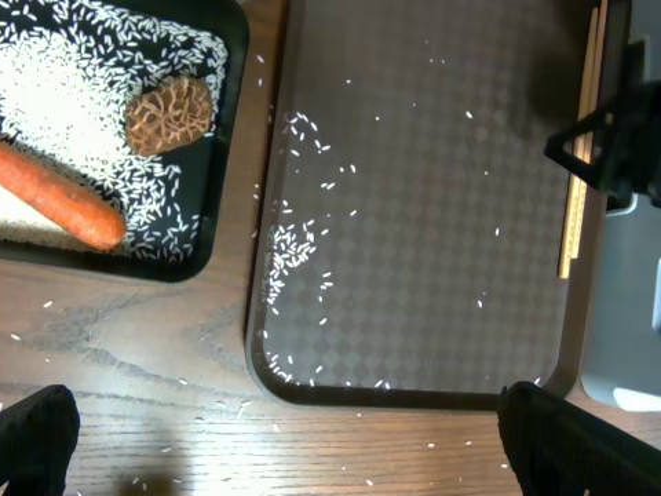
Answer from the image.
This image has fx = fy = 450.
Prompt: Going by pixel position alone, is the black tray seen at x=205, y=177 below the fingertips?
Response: No.

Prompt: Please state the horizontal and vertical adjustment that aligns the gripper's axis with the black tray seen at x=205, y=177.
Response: Left 0.059 m; down 0.022 m.

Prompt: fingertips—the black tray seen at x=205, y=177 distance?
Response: 0.246 m.

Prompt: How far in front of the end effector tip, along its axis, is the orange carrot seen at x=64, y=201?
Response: 0.187 m.

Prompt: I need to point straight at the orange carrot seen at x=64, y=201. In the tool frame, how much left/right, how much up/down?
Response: Left 0.138 m; down 0.023 m.

